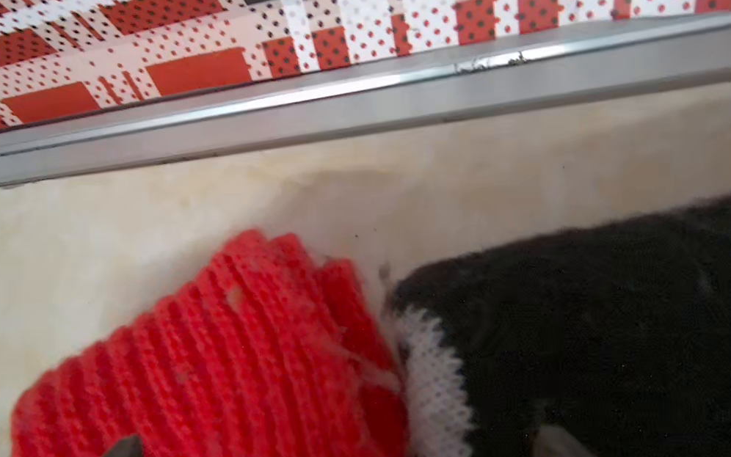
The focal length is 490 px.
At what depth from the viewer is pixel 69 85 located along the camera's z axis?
1.013 feet

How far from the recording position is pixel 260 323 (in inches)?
6.19

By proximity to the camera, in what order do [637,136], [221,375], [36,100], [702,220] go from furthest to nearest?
[36,100], [637,136], [221,375], [702,220]

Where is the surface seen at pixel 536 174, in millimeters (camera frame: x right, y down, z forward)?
(71, -22, 211)

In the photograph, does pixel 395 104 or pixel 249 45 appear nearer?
pixel 395 104

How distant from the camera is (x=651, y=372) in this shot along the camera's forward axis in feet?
0.39

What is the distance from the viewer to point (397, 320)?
150mm

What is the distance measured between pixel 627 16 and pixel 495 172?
11.3cm

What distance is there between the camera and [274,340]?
0.15 metres

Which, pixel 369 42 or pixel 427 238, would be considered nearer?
pixel 427 238

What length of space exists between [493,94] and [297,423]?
167 mm

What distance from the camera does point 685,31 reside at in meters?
0.23

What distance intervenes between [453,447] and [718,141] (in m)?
0.16

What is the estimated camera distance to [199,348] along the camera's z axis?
160 mm

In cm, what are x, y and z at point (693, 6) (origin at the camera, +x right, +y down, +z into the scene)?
(15.8, -10.1, 24.4)

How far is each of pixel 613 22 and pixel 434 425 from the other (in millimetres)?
213

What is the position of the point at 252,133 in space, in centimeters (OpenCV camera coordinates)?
(-6.3, -4.9, 26.5)

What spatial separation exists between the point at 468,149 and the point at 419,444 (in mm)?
128

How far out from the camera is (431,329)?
13.8cm

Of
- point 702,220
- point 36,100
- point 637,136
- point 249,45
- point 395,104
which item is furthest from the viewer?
point 36,100

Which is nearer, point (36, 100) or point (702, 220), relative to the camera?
point (702, 220)

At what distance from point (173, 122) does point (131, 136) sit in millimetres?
29

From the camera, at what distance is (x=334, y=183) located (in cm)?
23.3
